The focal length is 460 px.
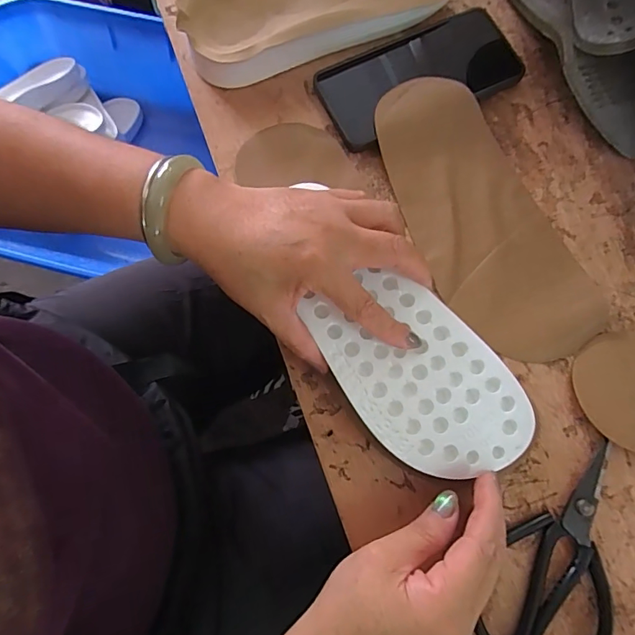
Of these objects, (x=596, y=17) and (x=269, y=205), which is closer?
(x=269, y=205)

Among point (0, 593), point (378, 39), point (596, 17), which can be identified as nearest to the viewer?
point (0, 593)

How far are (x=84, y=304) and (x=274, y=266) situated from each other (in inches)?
11.60

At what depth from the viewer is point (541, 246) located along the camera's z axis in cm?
36.0

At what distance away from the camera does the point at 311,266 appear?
26.9 cm

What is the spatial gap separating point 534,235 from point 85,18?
95.6 cm

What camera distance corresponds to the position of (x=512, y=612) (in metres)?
0.292

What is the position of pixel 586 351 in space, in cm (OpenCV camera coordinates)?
(19.8, 2.6, 33.7)

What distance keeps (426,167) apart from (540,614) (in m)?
0.324

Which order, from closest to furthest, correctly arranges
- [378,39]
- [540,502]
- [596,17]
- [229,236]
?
1. [229,236]
2. [540,502]
3. [596,17]
4. [378,39]

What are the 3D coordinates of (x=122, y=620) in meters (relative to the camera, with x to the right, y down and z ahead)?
(-0.134, 0.208, 0.310)

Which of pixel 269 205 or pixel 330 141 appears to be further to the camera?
pixel 330 141

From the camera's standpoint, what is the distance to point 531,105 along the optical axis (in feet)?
1.298

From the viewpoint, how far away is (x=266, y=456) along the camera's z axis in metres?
0.507

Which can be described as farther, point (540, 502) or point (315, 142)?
point (315, 142)

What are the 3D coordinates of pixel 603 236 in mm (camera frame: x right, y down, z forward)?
(226, -64, 365)

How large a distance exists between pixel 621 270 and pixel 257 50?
1.084ft

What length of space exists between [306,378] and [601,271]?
0.243 m

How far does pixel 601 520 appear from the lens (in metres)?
0.311

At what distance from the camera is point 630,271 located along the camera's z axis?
35.7 cm

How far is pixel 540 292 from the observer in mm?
349

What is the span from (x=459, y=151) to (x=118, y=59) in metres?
0.860

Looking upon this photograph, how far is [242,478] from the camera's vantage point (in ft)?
1.529
